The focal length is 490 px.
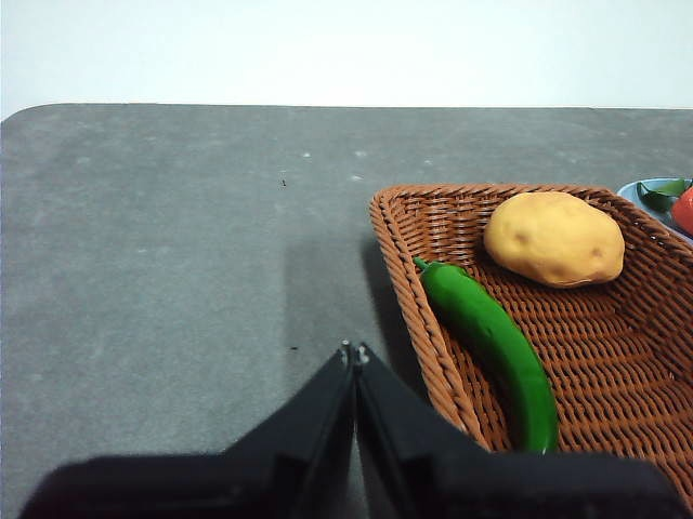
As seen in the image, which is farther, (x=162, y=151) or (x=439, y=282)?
(x=162, y=151)

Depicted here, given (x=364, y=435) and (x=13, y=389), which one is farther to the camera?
(x=13, y=389)

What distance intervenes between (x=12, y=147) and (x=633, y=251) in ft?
2.009

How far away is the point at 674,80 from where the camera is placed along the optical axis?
0.812 metres

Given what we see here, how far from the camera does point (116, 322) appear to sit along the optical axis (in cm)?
31.4

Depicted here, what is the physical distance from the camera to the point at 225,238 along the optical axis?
1.337 feet

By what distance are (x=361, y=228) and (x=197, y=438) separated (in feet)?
0.779

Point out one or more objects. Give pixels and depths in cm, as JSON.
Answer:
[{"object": "green pepper", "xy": [493, 346], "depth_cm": 26.3}]

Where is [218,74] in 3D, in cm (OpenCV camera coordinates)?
(-19.0, -26.0, 68.8)

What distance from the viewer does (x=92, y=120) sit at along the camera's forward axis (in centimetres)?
62.8

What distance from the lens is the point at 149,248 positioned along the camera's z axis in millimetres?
388

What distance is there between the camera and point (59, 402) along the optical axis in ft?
0.854

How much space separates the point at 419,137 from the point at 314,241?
0.300 m

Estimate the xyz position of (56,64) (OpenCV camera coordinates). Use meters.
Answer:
(-0.391, -0.258, 0.647)

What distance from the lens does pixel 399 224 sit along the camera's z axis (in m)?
0.351

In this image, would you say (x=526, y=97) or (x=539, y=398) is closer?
(x=539, y=398)

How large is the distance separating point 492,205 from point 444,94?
1.466ft

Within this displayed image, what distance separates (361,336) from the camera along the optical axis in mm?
316
